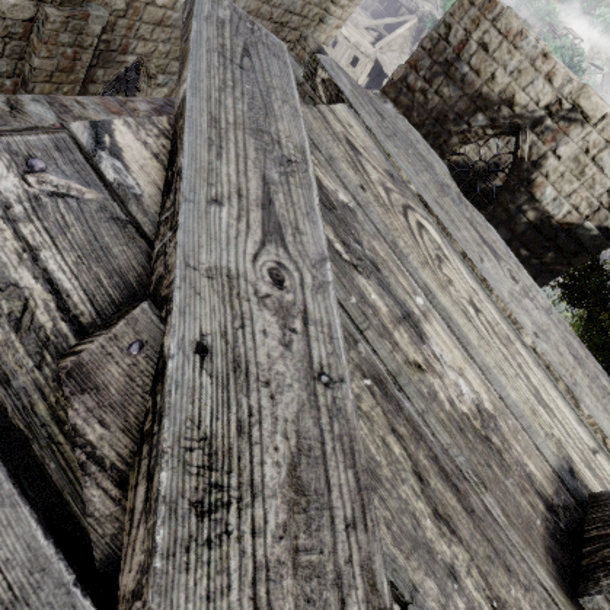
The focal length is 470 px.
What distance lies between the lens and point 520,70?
9.46 m

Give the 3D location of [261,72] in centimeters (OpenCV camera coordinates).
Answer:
(-20, -110, 217)

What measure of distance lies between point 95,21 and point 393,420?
12.0 metres

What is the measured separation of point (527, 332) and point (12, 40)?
11.8 meters

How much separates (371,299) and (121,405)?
119 cm

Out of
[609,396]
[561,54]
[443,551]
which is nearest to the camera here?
[443,551]

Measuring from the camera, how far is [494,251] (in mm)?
2948

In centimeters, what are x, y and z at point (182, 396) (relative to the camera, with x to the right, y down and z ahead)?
(-27, 20, 105)

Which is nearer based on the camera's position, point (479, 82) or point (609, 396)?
point (609, 396)

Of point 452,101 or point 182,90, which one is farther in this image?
point 452,101

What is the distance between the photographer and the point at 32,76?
10.5 m

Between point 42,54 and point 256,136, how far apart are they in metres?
11.1

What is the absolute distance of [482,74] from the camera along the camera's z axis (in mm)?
9841

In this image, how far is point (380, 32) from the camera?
4259 cm

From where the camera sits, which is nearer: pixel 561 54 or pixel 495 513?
pixel 495 513

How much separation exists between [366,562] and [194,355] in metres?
0.63

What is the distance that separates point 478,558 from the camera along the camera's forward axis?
64.7 inches

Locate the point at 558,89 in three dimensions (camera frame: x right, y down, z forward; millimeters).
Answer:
(5140, -4380, 9239)

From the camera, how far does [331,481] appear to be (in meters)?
1.17

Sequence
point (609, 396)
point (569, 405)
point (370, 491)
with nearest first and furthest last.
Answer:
1. point (370, 491)
2. point (569, 405)
3. point (609, 396)

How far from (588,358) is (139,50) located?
13263 mm

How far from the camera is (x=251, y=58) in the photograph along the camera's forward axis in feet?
7.14

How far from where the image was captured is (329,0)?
1562cm
